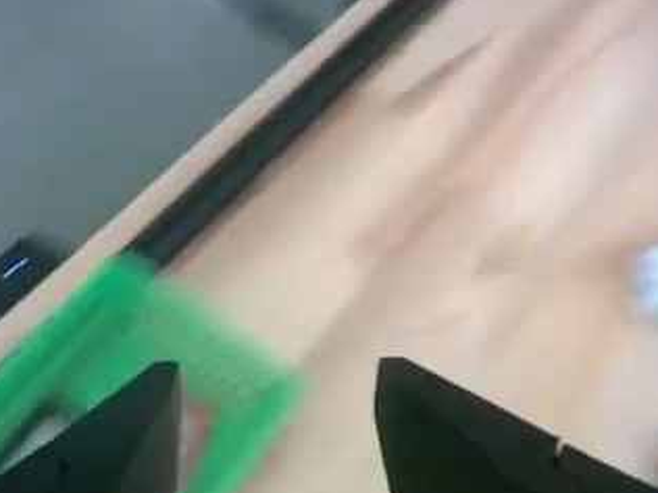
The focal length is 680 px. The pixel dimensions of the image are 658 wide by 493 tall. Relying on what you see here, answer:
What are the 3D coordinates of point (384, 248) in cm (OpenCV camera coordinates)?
(3.2, 0.2, 42.0)

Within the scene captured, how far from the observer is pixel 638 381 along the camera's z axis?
1.334 feet

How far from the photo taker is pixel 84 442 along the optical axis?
71 millimetres

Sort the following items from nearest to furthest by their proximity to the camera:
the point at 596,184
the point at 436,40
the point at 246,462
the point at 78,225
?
the point at 246,462 → the point at 596,184 → the point at 436,40 → the point at 78,225

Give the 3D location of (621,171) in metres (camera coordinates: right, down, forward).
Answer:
(0.192, -0.049, 0.486)

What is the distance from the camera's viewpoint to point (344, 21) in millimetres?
504

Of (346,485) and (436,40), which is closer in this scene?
(346,485)

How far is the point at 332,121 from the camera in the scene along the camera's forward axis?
1.517ft

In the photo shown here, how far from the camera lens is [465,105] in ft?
1.613

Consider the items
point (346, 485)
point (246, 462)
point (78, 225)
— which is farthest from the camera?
point (78, 225)

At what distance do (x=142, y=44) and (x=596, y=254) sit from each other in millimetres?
1358

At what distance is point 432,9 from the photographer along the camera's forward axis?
537mm

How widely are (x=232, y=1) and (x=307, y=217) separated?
141.4cm

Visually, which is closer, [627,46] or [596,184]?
[596,184]

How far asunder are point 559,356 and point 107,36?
1442 millimetres

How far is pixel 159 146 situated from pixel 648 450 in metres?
1.215

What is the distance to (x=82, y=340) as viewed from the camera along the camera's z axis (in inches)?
12.92

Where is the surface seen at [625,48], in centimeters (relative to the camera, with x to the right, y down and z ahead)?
(22.0, -14.8, 55.1)

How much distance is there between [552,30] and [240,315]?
1.122 ft

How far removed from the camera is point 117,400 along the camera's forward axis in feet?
0.275

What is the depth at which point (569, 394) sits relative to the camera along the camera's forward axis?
394mm

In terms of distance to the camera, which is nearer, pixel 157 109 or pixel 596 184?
pixel 596 184

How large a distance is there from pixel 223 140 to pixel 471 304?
0.181 m
